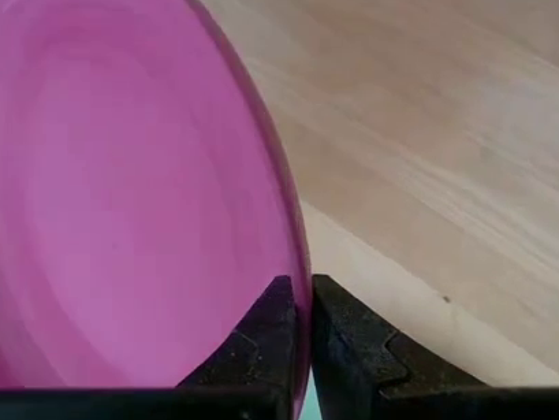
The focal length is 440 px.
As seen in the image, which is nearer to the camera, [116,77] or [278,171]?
[278,171]

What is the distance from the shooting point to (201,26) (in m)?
0.10

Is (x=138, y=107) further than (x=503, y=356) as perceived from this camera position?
No

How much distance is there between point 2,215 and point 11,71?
0.193ft

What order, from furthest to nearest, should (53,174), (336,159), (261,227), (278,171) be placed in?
1. (336,159)
2. (53,174)
3. (261,227)
4. (278,171)

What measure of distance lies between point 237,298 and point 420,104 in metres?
0.16

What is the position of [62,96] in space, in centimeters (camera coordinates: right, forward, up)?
(-7.4, 14.8, 3.8)

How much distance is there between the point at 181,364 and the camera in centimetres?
14.3

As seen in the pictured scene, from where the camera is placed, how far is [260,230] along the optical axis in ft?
0.38

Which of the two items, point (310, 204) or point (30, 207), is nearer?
point (30, 207)

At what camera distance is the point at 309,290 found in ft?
0.30

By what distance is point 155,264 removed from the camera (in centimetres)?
14.4

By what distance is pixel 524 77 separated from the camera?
205 mm

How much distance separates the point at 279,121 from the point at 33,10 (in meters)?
0.16

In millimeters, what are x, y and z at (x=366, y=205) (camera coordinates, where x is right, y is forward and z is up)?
(54, 278, 2)

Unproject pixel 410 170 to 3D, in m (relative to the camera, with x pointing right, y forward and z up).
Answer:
(0.074, 0.253, 0.022)

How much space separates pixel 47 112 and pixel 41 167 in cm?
2.2

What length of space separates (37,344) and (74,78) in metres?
0.11

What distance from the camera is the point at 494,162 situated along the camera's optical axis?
22.9cm

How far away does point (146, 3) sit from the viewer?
11.1 cm

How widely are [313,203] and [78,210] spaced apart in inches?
6.64

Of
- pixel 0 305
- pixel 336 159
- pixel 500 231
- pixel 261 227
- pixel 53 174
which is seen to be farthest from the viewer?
pixel 336 159

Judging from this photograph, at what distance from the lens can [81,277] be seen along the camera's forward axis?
0.17 metres
